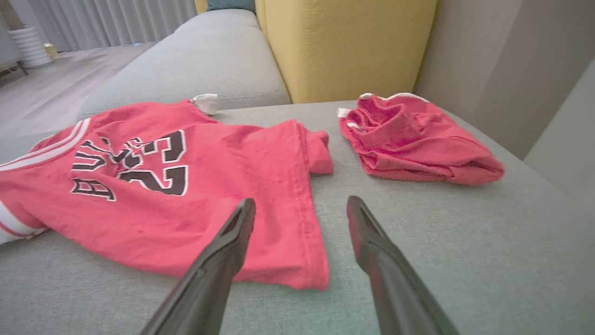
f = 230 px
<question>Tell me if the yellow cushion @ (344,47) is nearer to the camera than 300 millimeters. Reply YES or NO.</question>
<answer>NO.</answer>
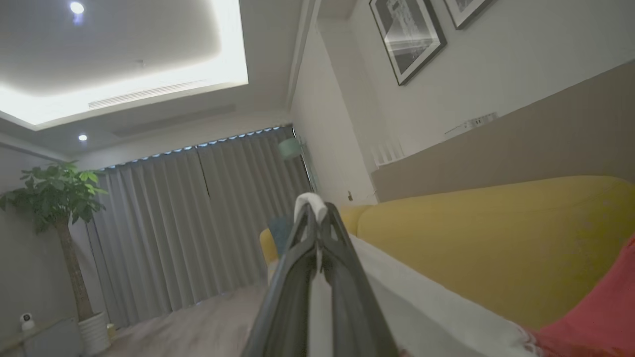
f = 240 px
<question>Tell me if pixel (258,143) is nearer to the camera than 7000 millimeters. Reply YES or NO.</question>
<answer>YES.</answer>
